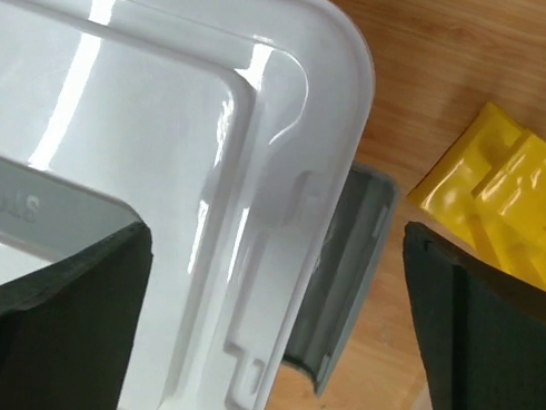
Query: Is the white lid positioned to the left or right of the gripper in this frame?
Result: left
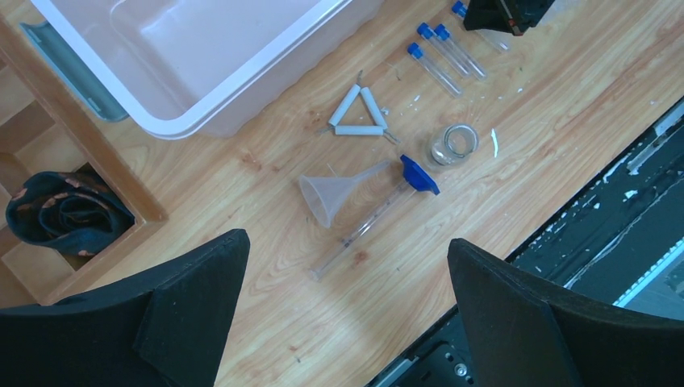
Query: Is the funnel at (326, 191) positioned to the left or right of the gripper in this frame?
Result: left
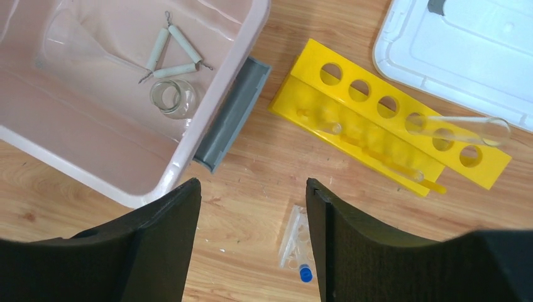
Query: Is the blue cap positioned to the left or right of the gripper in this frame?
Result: right
